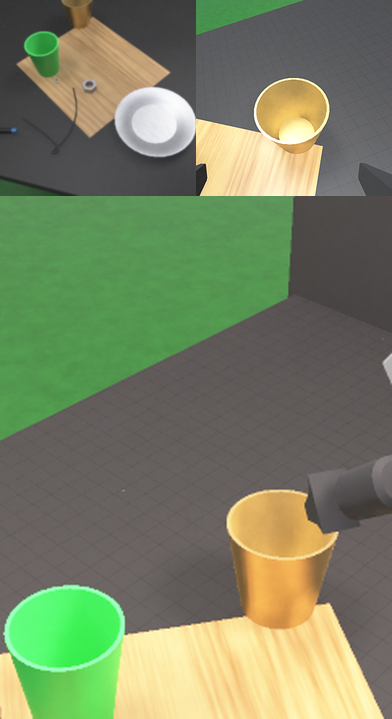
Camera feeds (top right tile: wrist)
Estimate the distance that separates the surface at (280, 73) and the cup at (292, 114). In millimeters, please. Roughly 109 millimetres.
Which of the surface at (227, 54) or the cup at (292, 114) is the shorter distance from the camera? The cup at (292, 114).
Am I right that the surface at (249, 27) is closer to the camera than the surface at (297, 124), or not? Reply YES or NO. NO.
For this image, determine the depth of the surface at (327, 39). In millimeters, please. Roughly 397 millimetres.
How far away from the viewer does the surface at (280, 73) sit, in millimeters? Roughly 356 millimetres.
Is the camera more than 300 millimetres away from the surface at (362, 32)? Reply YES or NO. YES.
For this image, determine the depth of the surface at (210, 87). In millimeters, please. Roughly 353 millimetres.
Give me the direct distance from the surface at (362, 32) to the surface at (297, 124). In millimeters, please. Roughly 266 millimetres.
